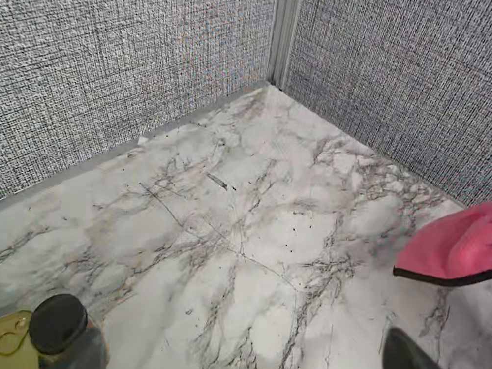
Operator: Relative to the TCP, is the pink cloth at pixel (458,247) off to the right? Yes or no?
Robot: Yes.
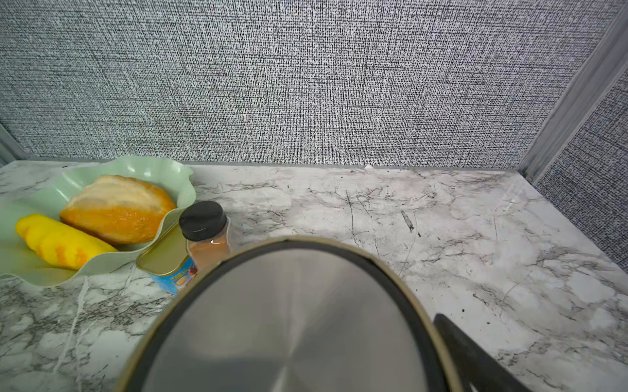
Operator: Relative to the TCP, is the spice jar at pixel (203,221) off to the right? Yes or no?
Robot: No.
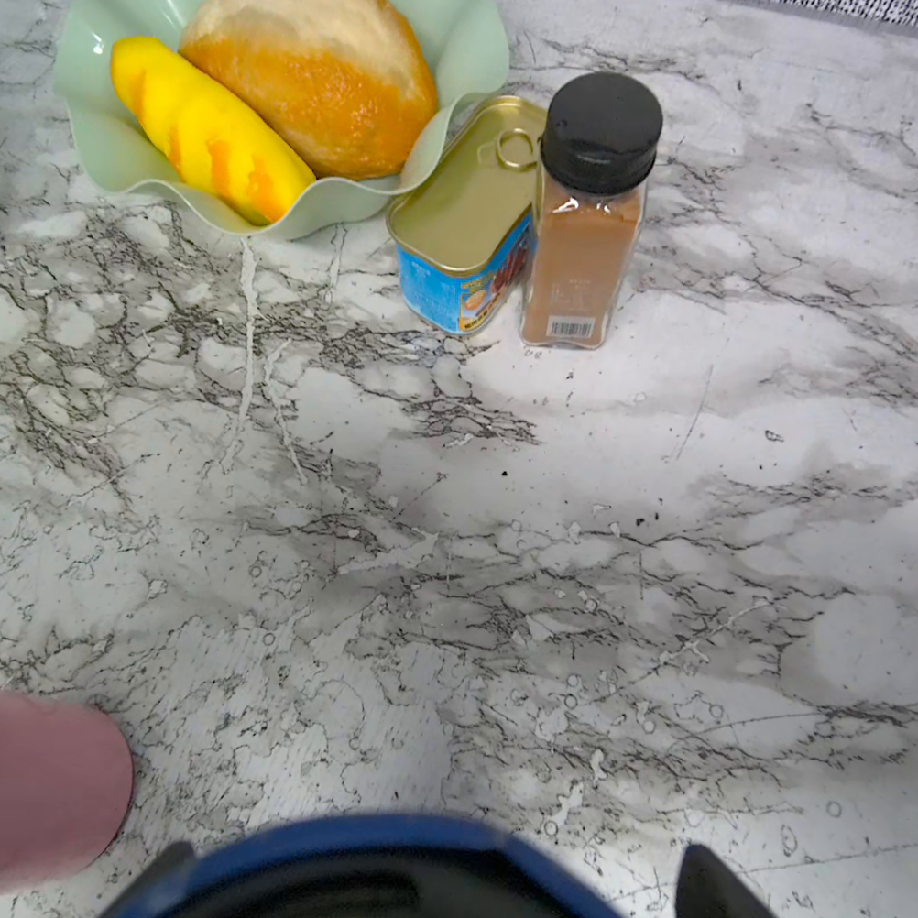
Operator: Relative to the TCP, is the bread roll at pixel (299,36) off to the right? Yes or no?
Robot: No.
